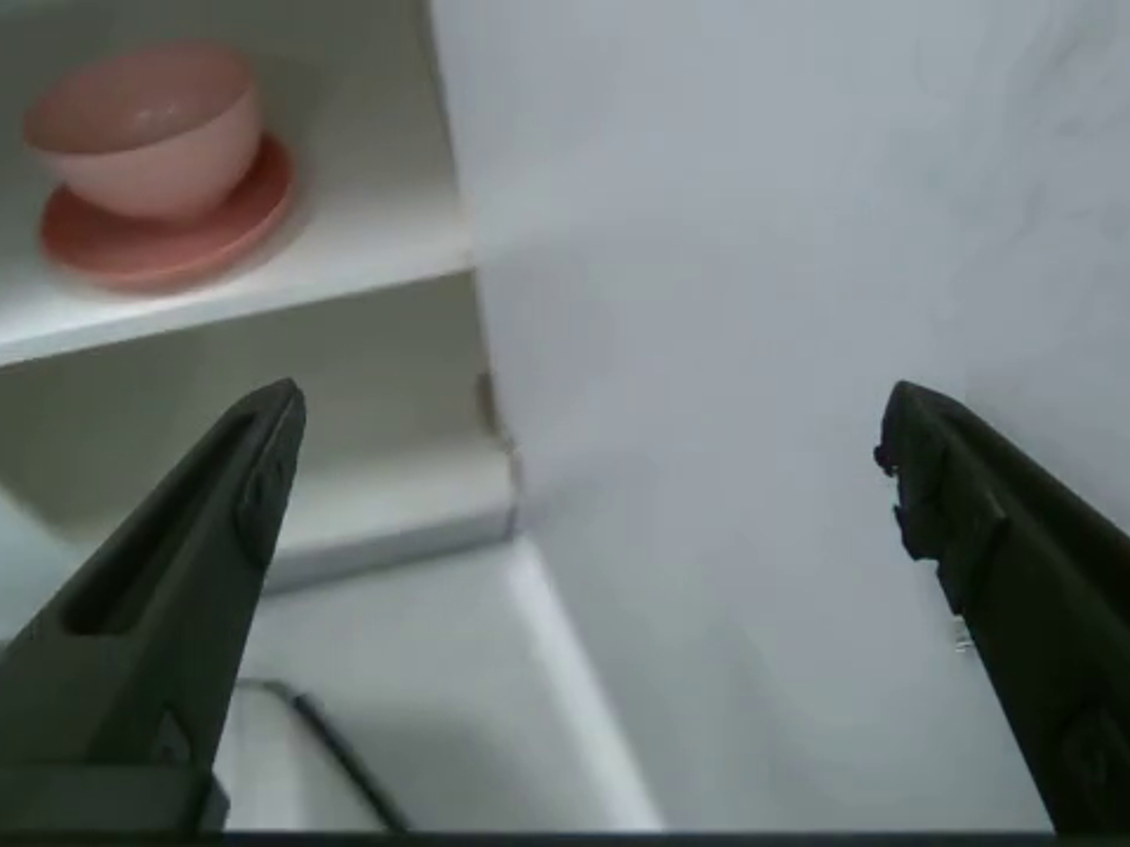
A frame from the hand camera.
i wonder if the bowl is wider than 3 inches Yes
